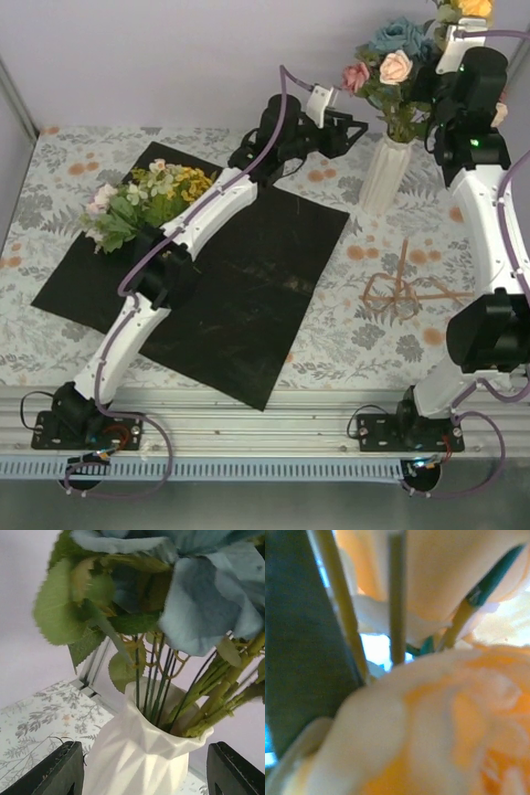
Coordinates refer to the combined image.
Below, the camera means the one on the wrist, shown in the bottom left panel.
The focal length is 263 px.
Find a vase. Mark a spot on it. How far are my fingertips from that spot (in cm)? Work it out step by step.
Where the fingertips would meet: pixel (146, 756), depth ~ 9.5 cm
Vase: pixel (138, 759), depth ~ 18.2 cm
Ahead = object depth - fingertip depth = 18.2 - 9.5 = 8.7 cm
Right of the fingertips ~ -0.4 cm
Down from the fingertips ~ 3.4 cm
Total distance = sqrt(ahead**2 + right**2 + down**2) = sqrt(8.7**2 + (-0.4)**2 + 3.4**2) = 9.3 cm
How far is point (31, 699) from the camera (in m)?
0.476
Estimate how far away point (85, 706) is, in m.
0.514
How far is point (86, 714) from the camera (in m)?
0.498
